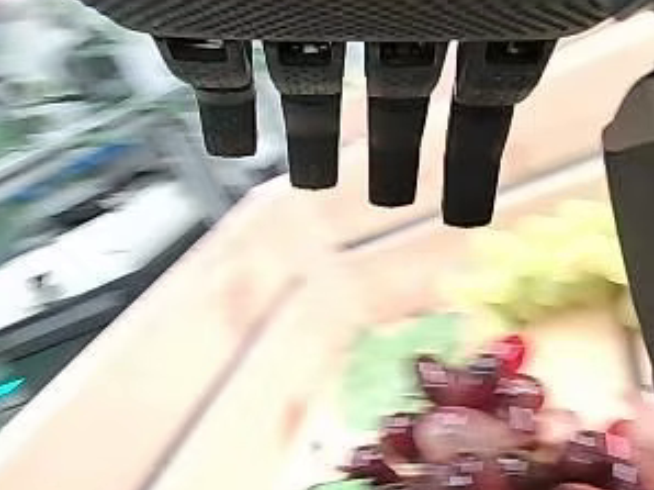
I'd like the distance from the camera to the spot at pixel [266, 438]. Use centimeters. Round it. about 36 cm
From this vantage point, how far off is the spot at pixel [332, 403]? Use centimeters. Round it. about 40 cm
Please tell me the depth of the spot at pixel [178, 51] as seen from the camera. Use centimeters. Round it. about 12 cm
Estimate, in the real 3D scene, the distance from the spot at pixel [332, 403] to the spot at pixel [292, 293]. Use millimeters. about 76 mm
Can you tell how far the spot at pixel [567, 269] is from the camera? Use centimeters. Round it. about 33 cm
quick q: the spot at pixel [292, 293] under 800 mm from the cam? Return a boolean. true
